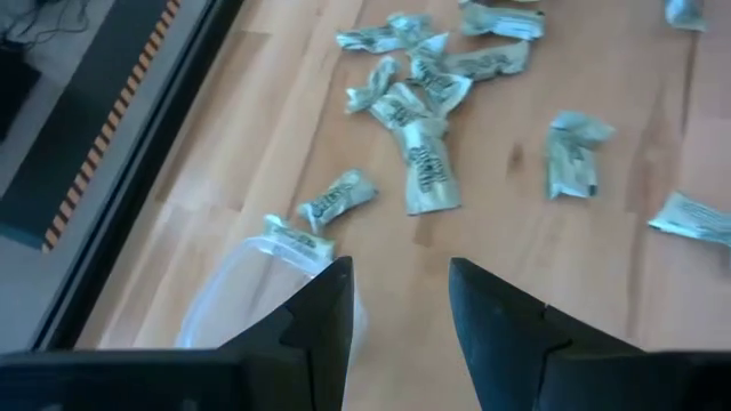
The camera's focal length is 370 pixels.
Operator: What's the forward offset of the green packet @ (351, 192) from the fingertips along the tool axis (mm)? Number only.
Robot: 132
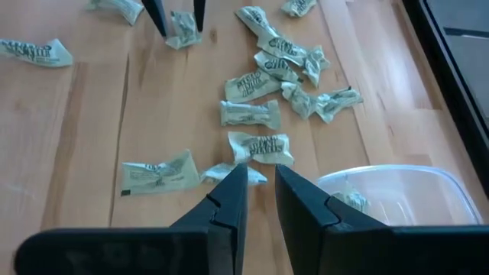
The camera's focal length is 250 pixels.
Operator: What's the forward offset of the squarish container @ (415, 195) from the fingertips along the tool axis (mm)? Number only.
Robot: 107
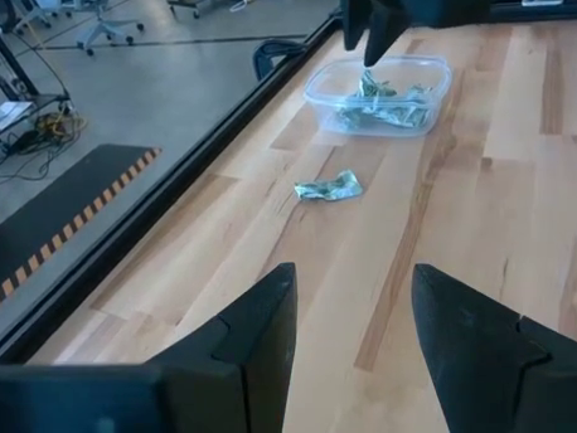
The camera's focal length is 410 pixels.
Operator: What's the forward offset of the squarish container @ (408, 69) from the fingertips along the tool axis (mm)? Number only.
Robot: 390
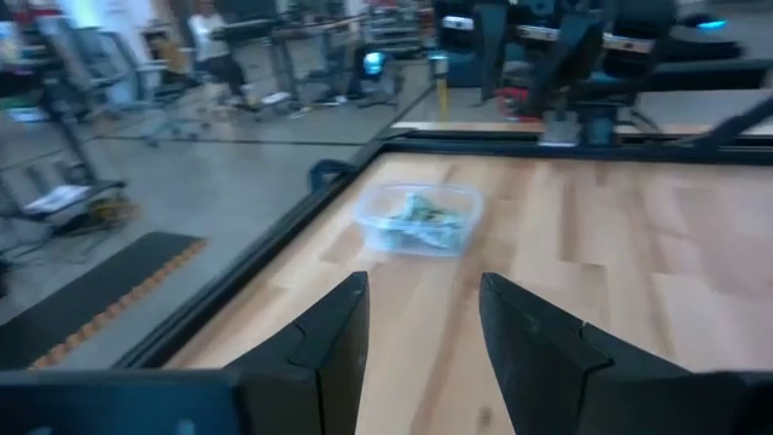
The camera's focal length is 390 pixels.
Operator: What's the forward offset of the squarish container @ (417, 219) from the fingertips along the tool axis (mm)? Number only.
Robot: 319
